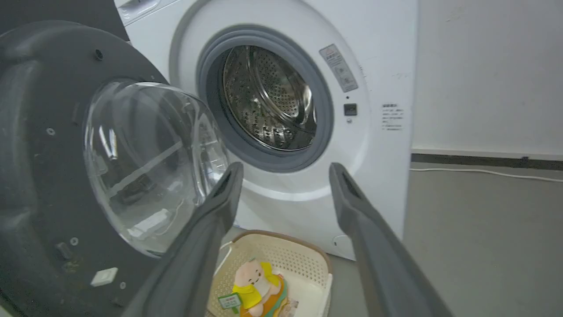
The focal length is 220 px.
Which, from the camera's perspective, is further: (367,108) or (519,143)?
(519,143)

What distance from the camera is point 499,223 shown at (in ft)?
1.99

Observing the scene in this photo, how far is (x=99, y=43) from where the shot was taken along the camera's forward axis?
299mm

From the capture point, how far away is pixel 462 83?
690 mm

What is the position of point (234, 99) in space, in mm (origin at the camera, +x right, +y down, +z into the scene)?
(-132, -161, 620)

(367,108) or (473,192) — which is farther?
(473,192)

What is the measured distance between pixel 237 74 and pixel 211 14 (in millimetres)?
210

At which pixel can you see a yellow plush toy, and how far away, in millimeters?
[255, 281], 515 millimeters

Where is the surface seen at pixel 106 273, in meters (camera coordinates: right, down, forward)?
(-0.183, 0.124, 0.219)

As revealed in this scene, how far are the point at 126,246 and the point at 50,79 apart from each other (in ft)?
0.67

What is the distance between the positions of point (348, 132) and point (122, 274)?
39.0 cm

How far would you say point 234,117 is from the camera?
61.9 cm

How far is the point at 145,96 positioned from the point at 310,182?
372mm

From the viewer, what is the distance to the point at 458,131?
77.4 centimetres

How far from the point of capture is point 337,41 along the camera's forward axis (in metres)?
0.32

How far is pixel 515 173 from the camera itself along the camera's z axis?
724 millimetres

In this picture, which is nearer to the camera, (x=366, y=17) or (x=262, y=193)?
(x=366, y=17)

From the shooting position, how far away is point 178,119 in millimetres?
367
